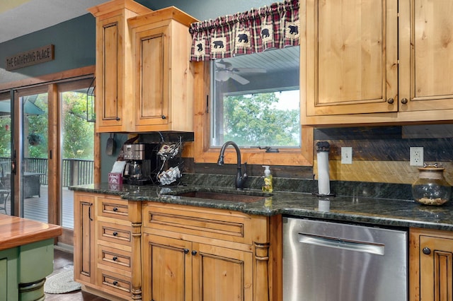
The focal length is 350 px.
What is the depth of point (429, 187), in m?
1.938
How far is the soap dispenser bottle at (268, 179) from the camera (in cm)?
263.1
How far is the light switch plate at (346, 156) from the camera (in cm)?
238.7
